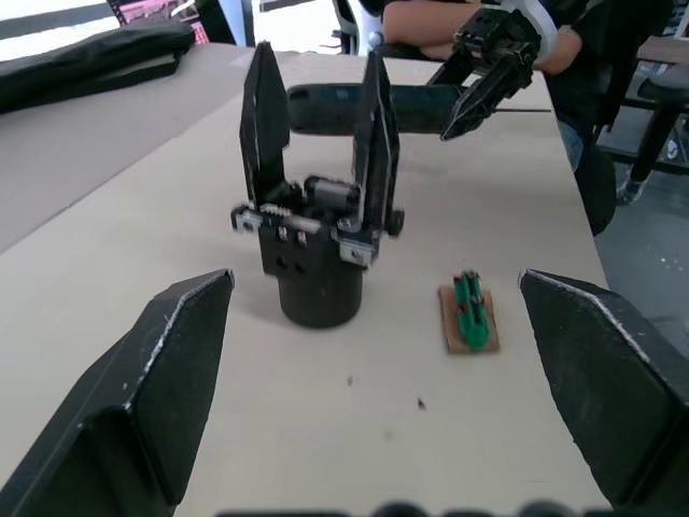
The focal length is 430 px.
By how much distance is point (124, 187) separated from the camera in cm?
35.7

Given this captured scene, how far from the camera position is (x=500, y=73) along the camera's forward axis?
31.8 cm

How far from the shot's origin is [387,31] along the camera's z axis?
973mm

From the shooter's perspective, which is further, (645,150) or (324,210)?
(645,150)

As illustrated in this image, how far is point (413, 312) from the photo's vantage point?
9.69 inches

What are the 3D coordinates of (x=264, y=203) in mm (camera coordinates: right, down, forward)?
(-41, -27, 213)

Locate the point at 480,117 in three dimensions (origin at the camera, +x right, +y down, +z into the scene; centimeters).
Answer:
(10.4, -10.7, 32.9)

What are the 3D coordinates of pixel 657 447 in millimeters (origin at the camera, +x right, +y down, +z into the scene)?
(45, 28, 61)

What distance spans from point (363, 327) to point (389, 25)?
917 millimetres

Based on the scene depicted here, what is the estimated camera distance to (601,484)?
0.07 metres

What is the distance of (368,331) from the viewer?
0.772 feet

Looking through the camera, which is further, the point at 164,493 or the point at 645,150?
the point at 645,150

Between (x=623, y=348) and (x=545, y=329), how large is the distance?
2.4cm

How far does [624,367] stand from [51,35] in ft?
3.51

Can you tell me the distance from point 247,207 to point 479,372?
0.14m

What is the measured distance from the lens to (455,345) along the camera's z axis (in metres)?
0.22

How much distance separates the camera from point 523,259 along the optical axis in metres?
0.29

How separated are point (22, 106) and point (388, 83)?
1.654 feet

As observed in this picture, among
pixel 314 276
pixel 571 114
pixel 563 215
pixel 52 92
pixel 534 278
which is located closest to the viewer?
pixel 534 278

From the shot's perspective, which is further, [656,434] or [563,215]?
[563,215]

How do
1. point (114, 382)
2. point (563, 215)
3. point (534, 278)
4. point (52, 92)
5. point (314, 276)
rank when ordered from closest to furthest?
1. point (114, 382)
2. point (534, 278)
3. point (314, 276)
4. point (563, 215)
5. point (52, 92)

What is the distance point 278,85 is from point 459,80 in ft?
0.74

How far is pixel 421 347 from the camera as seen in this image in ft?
0.74
